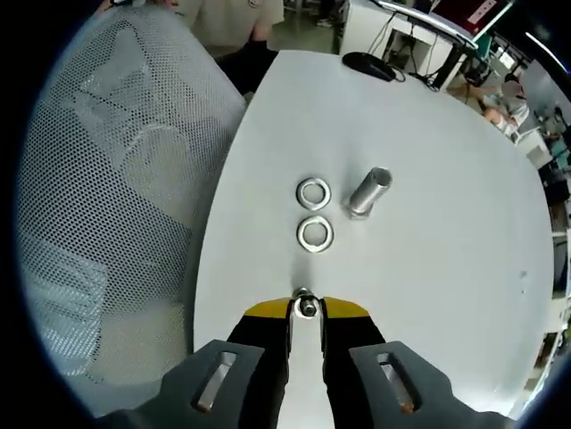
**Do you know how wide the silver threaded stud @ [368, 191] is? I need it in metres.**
0.019 metres.

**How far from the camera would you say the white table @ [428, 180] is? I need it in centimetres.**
20.8 centimetres.

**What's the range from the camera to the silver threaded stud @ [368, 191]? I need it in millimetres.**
141 millimetres.

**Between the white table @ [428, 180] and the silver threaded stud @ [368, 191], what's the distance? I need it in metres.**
0.140 metres.

